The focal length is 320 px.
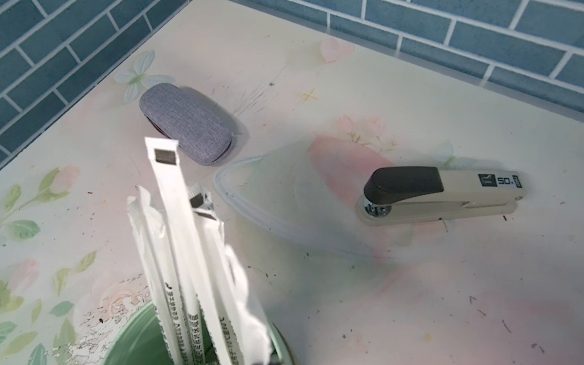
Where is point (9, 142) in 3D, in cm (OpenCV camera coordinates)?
(-47.3, -6.3, 48.3)

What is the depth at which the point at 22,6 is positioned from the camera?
17.10 inches

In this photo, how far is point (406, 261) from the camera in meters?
0.333

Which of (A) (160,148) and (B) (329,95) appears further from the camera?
(B) (329,95)

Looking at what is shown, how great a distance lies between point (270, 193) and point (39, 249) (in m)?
0.302

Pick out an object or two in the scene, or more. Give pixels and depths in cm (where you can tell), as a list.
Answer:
- grey fabric case (186, 122): 40.3 cm
- clear plastic lid (270, 197)
- stapler (441, 194): 31.8 cm

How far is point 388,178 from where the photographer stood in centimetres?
31.4

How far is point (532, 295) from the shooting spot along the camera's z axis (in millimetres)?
312

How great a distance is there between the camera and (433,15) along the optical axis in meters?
0.453

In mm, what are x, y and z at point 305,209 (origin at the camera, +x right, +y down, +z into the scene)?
(14, 30, 370)

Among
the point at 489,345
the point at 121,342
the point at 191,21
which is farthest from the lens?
the point at 191,21

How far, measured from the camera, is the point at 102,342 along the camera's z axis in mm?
308

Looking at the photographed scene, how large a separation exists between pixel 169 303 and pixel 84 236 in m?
0.285

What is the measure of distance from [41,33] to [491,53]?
64.6 centimetres

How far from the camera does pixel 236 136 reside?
433 mm

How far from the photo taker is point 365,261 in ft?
1.103

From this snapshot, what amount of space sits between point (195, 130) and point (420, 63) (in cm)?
32.2

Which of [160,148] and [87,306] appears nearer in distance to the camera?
[160,148]
